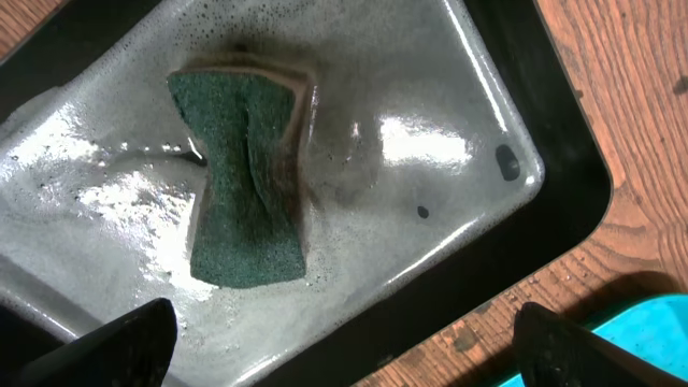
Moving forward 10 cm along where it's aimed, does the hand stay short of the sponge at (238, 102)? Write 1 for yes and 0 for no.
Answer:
0
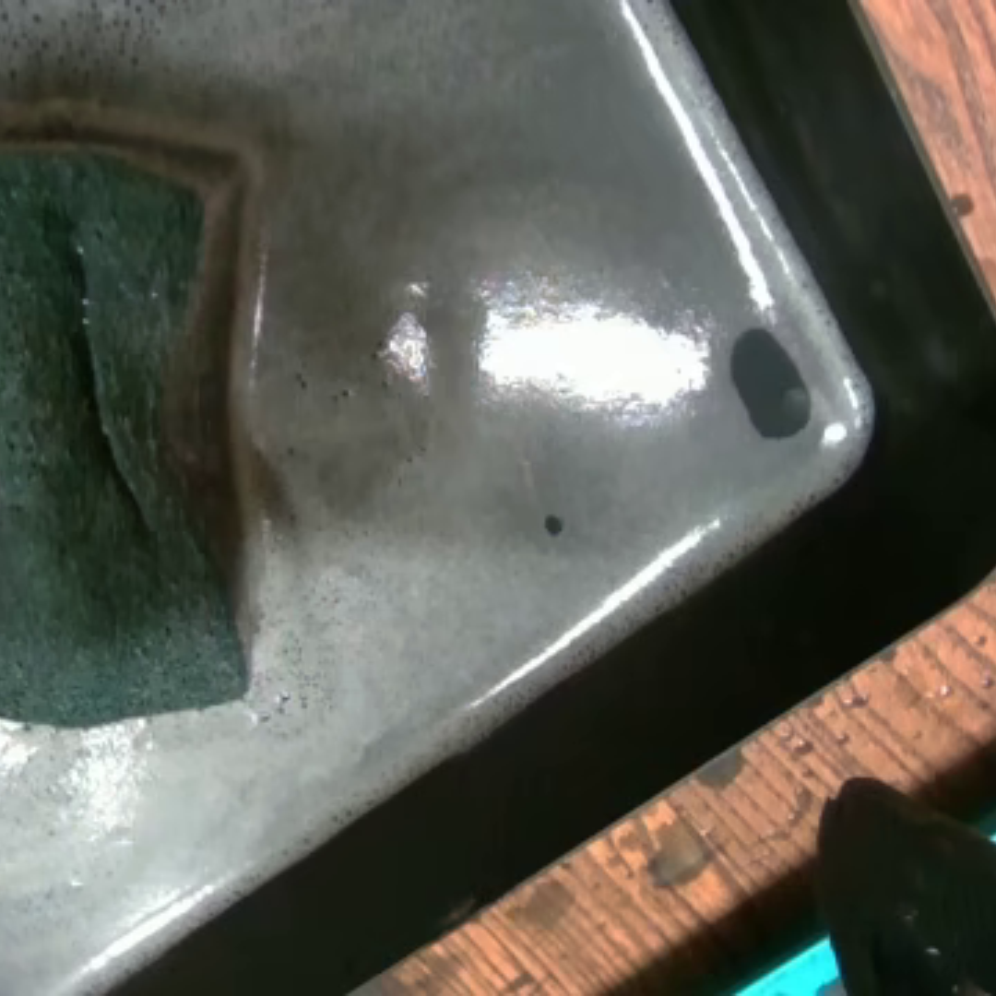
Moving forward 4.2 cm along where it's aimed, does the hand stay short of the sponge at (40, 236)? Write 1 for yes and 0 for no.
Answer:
1
